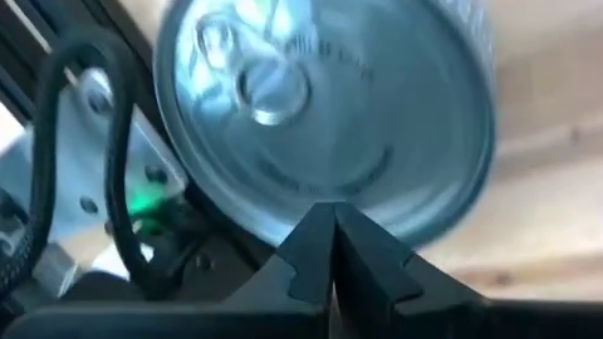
1. Camera-to-spot at x=157, y=176 range? In inches, please. Roughly is fine.
~6 inches
2. Given the spot at x=231, y=290 and the spot at x=333, y=242, return the one closer to the camera.
the spot at x=333, y=242
3. whats closer to the camera the spot at x=558, y=200 or the spot at x=161, y=128
the spot at x=558, y=200
4. I'd like the distance from the camera to the spot at x=244, y=211. In inches, please. Roughly is fine.
~5 inches
5. What distance separates the spot at x=598, y=273 from the camera? In inches, please. Roughly is fine.
~5 inches
